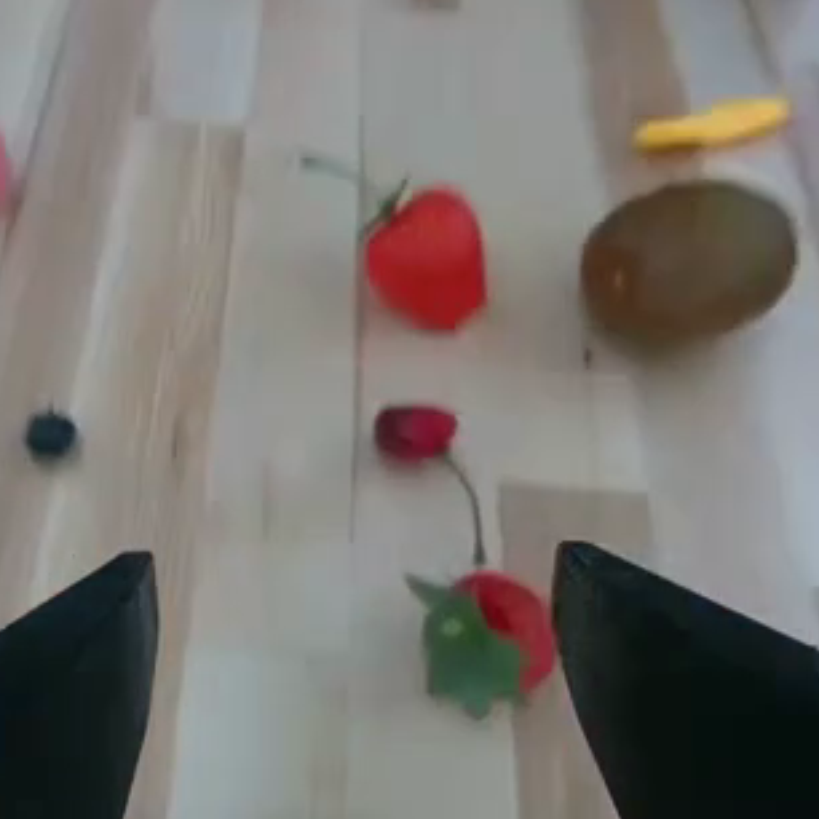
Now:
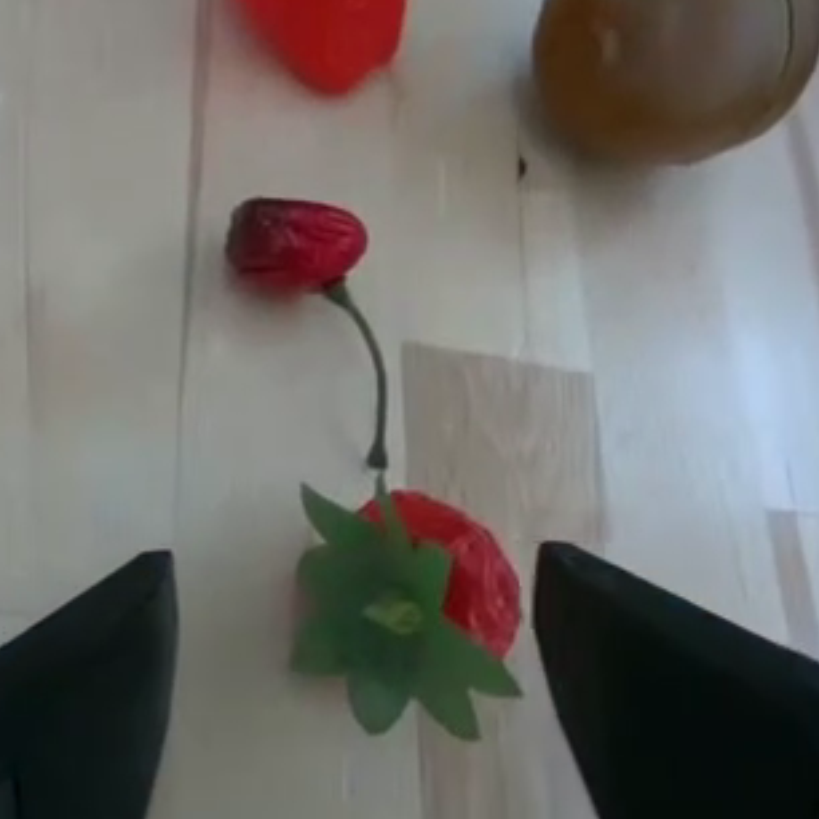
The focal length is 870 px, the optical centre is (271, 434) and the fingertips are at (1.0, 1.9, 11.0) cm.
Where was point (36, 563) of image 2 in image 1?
[276, 631]
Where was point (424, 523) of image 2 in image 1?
[491, 589]
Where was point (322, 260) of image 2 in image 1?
[427, 439]
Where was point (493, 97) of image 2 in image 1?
[564, 317]
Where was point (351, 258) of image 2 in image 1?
[448, 435]
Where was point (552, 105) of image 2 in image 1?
[601, 317]
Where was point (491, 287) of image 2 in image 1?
[566, 441]
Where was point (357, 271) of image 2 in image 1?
[458, 442]
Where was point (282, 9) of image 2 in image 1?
[403, 288]
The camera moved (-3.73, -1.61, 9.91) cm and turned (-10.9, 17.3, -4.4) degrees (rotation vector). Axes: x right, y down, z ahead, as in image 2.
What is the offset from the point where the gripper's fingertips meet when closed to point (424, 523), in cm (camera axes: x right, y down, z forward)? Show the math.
In image 1: (491, 589)
Lens distortion: small
With the camera's turn undone = (491, 589) rotated by (10.9, -17.3, 4.4) degrees = (216, 425)
Disparity in x = 216 - 424 = -208 px
Pixels from centre = 216 - 271 = -55 px
Depth = (focal length × move right - pixels from centre × move ahead) / disparity = (870 × (-3.73) - (-55) × 9.91) / (-208) = (-3245.1 - (-545.05)) / (-208) = -2700.05 / (-208) = 13.0 cm
Right of the camera = (x - centre x) × depth / focal length = (424 - 271) × 13.0 / 870 = 2.3 cm
Down from the camera = (y - centre y) × depth / focal length = (523 - 434) × 13.0 / 870 = 1.3 cm
From the fingertips = (right, down, depth) - fingertips = (2.3, 1.3, 13.0) - (1.0, 1.9, 11.0) = (1.3, -0.6, 2.0) cm
Between the fingers? no
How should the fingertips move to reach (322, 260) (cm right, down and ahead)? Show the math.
In image 1: (427, 439)
Lens distortion: small
With the camera's turn undone = (427, 439) rotated by (10.9, -17.3, 4.4) degrees = (168, 273)
Disparity in x = 168 - 322 = -154 px
Pixels from centre = 168 - 271 = -103 px
Depth = (focal length × move right - pixels from centre × move ahead) / disparity = (870 × (-3.73) - (-103) × 9.91) / (-154) = (-3245.1 - (-1020.73)) / (-154) = -2224.37 / (-154) = 14.4 cm
Right of the camera = (x - centre x) × depth / focal length = (322 - 271) × 14.4 / 870 = 0.8 cm
Down from the camera = (y - centre y) × depth / focal length = (260 - 434) × 14.4 / 870 = -2.9 cm
From the fingertips = (right, down, depth) - fingertips = (0.8, -2.9, 14.4) - (1.0, 1.9, 11.0) = (-0.2, -4.8, 3.4) cm
Between the fingers? no
